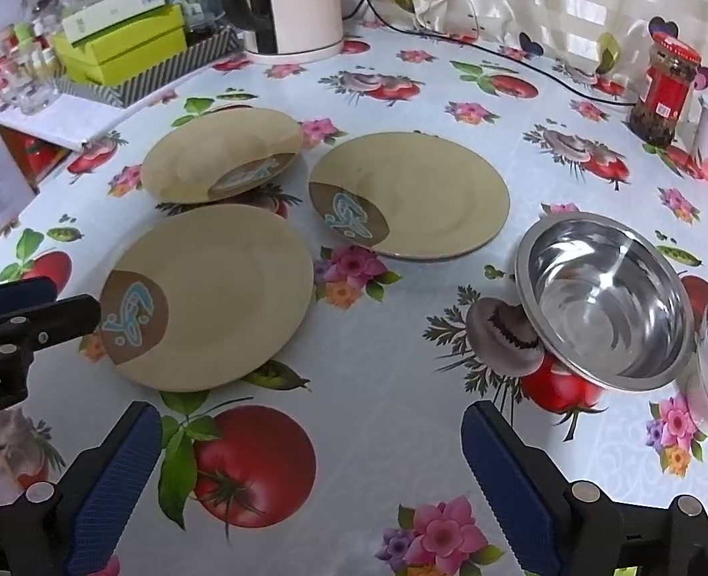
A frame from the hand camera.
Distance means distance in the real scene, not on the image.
d(the point at <638, 252>, the point at <569, 133>): 213 mm.
depth to the point at <222, 76>: 482 mm.
lens-to-point at <580, 21> distance: 436 mm.
the point at <93, 24> depth value: 388 mm.
distance from camera to the point at <363, 351>: 236 mm.
lens-to-point at <569, 133> distance: 384 mm.
